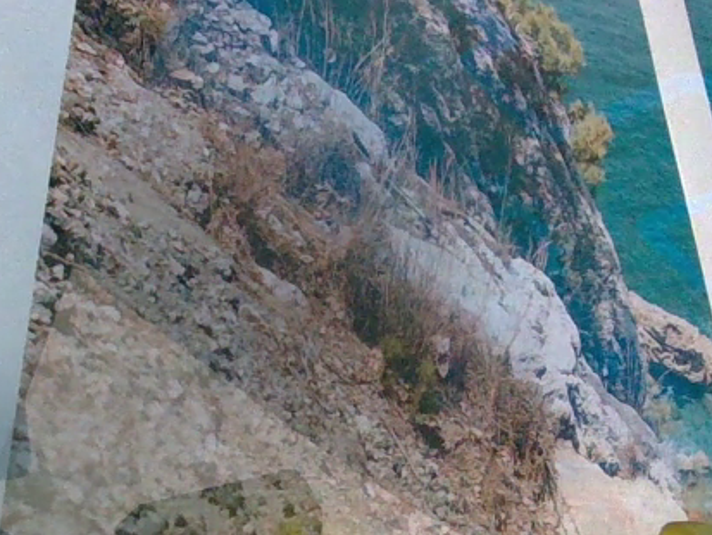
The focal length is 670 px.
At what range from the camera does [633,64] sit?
0.679 ft

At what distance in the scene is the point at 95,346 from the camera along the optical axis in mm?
103

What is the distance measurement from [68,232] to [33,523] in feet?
0.147

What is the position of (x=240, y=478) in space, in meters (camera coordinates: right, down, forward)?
(-0.020, 0.036, 0.112)

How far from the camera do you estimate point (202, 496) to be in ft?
0.355

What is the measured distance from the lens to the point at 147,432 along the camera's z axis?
105 mm

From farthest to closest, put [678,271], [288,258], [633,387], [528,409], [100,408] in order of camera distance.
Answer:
[678,271]
[633,387]
[528,409]
[288,258]
[100,408]

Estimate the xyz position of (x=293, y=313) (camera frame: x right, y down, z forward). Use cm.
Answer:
(-1.2, 0.9, 12.4)

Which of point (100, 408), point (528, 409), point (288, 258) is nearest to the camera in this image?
point (100, 408)

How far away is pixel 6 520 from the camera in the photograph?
9.1cm

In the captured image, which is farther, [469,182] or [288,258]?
[469,182]

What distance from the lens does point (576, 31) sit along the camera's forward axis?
0.194 meters

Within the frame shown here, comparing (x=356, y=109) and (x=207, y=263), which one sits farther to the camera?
(x=356, y=109)

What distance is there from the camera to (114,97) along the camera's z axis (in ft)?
0.371

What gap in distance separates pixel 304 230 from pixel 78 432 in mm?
55

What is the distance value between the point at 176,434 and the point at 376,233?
5.7 centimetres

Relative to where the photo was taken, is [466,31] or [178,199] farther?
[466,31]

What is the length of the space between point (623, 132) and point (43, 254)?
0.160 m

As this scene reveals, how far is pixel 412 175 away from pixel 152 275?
0.207 ft

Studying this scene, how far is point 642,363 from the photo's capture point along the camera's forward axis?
0.183 meters

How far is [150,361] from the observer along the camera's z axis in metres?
0.108

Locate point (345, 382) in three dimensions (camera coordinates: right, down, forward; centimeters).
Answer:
(-0.2, 2.2, 12.8)

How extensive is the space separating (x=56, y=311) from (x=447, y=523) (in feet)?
0.285
